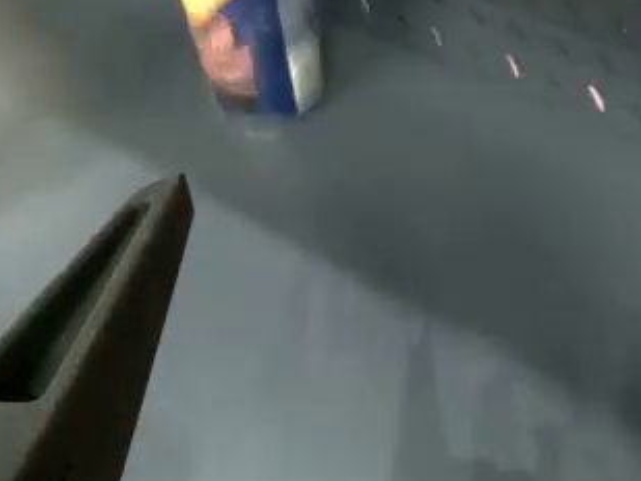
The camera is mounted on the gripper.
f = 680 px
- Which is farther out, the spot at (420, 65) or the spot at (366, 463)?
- The spot at (420, 65)
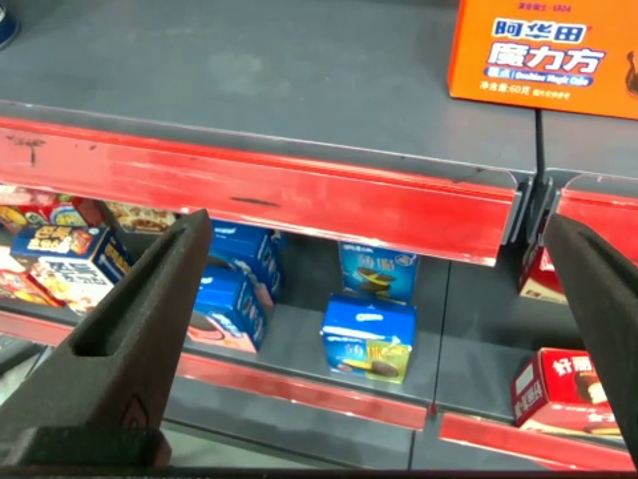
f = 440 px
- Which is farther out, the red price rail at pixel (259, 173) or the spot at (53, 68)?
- The spot at (53, 68)
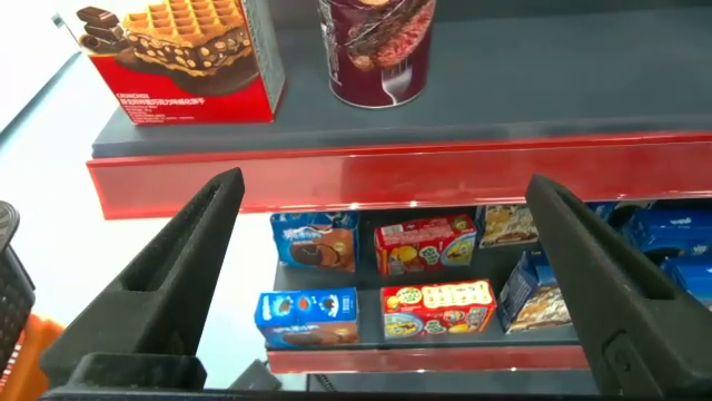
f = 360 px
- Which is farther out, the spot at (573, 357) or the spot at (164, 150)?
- The spot at (573, 357)
